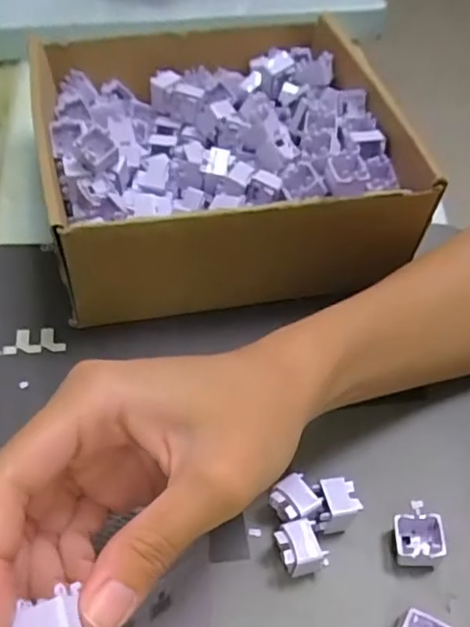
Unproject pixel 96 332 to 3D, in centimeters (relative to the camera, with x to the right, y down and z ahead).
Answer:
(-8.0, 1.4, 33.6)

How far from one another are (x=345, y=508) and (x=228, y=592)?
6.4 centimetres

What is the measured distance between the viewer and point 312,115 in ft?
1.32

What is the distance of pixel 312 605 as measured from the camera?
23.9 centimetres

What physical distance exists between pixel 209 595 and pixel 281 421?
0.10m

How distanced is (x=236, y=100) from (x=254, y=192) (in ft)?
0.34

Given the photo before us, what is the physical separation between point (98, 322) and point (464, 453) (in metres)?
0.21

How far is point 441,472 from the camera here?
292 millimetres

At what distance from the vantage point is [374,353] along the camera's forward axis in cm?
25.5

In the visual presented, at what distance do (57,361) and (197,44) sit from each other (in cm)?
26.9

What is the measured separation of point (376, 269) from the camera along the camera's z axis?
371 millimetres

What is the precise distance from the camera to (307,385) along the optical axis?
21.3 cm

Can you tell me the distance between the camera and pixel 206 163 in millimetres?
385

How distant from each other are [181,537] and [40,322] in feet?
0.67

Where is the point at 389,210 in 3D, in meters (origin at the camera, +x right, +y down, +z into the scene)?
(0.080, -0.049, 0.335)

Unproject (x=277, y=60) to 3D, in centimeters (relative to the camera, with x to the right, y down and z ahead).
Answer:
(2.5, -15.9, 44.1)

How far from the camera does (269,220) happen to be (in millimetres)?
313

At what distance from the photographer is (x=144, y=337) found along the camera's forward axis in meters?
0.34
